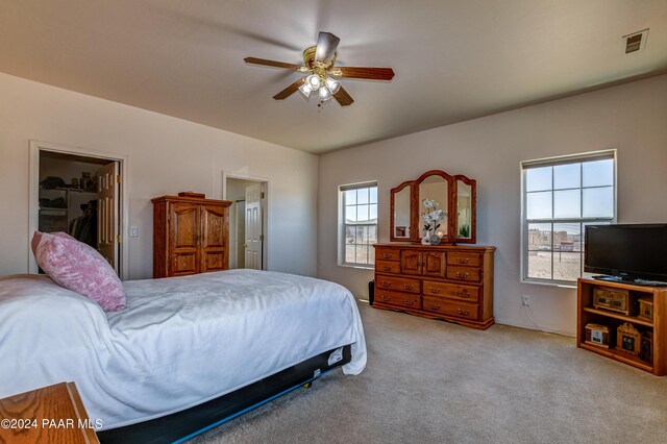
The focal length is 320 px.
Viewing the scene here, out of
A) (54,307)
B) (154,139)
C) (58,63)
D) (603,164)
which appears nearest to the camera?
(54,307)

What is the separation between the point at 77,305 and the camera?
1340mm

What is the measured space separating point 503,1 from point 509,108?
6.73 ft

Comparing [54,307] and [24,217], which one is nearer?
[54,307]

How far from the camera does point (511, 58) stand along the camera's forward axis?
2658 mm

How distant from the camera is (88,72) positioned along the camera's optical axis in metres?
2.94

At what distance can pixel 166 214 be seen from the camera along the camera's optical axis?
3605 millimetres

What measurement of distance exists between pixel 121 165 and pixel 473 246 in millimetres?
4375

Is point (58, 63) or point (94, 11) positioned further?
point (58, 63)

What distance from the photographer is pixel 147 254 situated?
387cm

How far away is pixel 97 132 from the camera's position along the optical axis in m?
3.52

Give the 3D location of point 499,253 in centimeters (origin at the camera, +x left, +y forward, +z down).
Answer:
(-206, 392, 39)

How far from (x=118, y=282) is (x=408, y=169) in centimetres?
405

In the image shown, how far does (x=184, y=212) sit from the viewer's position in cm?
374

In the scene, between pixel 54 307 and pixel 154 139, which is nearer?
pixel 54 307

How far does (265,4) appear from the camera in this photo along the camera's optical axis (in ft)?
6.79

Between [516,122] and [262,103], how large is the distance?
3031 millimetres

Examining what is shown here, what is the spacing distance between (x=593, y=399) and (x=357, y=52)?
3060mm

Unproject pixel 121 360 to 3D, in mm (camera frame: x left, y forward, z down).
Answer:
(916, 1363, 596)

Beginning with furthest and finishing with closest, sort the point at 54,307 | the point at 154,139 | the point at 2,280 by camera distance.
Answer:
the point at 154,139
the point at 2,280
the point at 54,307

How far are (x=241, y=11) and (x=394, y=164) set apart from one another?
3286 millimetres

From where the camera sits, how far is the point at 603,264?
3084mm

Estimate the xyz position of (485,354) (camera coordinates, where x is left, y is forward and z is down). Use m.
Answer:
(-1.39, 2.90, 1.22)
